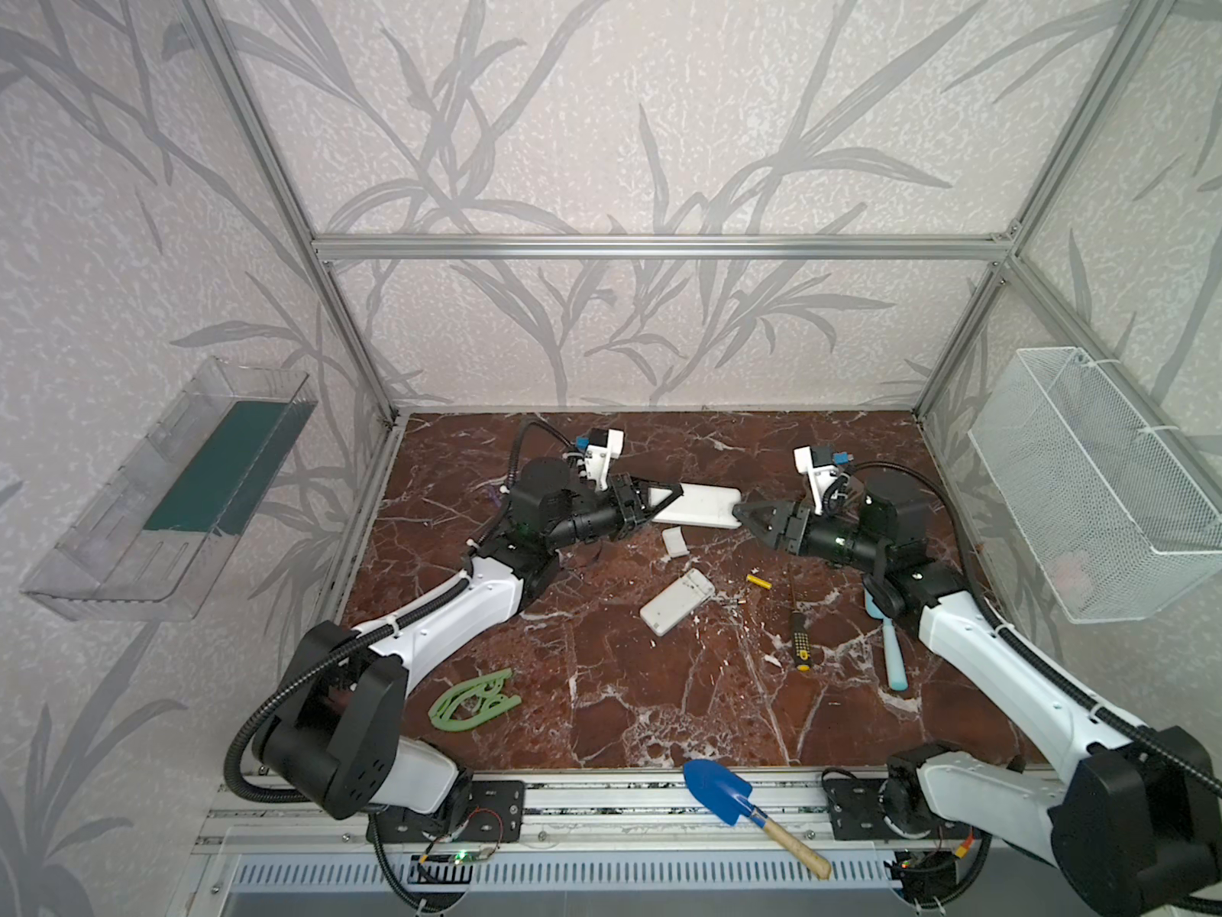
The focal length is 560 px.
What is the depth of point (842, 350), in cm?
118.1
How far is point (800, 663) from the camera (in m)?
0.873
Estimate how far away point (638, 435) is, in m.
1.213
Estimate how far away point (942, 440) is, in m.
1.246
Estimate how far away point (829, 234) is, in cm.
98.5
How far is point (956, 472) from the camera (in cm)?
119.1
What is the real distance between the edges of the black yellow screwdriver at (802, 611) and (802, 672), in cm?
10.5
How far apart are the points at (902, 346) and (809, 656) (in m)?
0.682
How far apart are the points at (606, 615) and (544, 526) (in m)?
0.354
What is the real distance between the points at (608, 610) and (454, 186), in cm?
74.1
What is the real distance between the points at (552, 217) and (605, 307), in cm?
20.1
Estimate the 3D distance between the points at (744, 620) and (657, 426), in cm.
46.7
